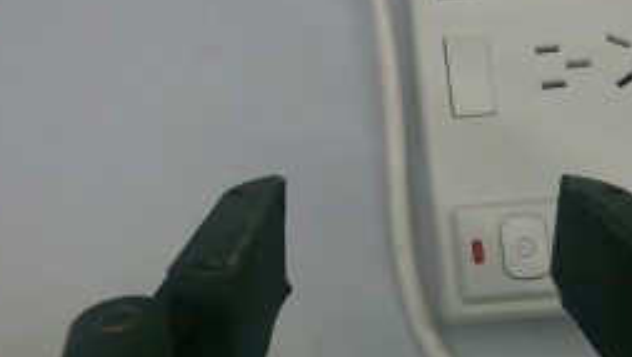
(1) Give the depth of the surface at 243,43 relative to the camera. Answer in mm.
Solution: about 220 mm
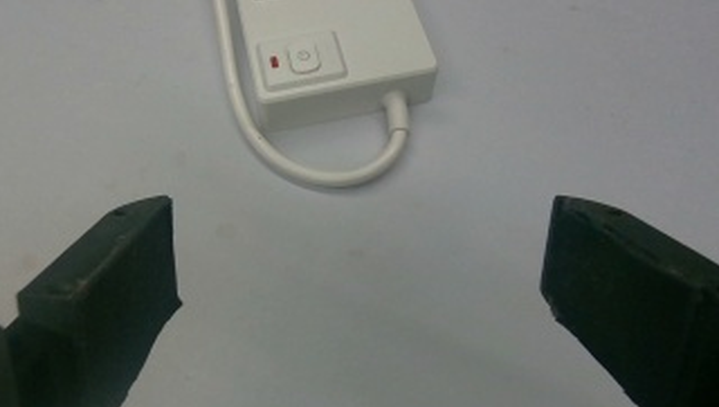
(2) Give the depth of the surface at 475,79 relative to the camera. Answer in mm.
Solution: about 255 mm
